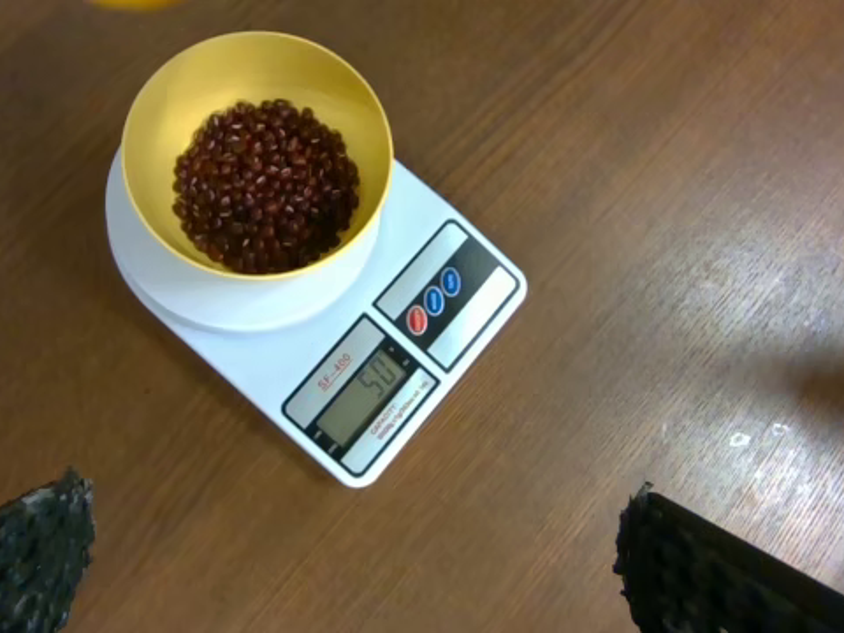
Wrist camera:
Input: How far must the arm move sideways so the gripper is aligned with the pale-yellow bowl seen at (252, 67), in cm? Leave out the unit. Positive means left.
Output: 5.5
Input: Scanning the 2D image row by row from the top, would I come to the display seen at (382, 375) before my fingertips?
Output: yes
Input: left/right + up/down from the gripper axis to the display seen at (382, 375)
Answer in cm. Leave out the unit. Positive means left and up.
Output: [-1.0, -9.0]
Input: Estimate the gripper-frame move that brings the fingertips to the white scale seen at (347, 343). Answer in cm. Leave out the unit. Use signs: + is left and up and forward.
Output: [0.9, -7.4, 19.6]
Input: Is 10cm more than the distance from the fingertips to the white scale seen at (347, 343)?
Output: no
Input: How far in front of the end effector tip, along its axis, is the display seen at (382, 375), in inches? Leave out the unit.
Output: 7.5
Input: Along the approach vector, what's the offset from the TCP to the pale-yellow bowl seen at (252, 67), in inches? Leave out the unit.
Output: 9.3
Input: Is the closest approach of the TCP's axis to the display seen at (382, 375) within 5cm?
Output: no
